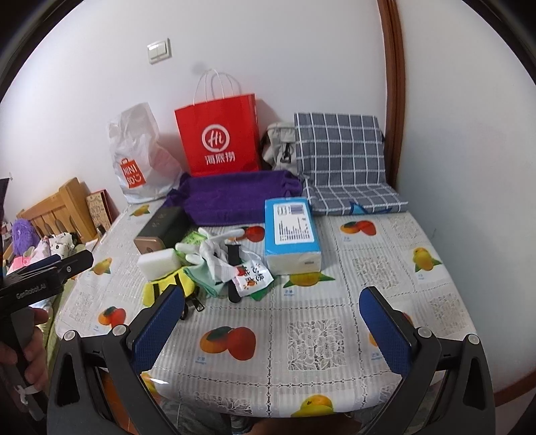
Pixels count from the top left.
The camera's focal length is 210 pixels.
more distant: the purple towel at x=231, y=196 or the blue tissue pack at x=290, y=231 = purple towel
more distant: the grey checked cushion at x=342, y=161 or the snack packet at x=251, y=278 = grey checked cushion
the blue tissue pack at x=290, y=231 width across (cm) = 8.8
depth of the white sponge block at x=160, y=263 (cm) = 34.0
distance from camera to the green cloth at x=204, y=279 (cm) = 32.0
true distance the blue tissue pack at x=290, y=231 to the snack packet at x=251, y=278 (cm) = 10.4
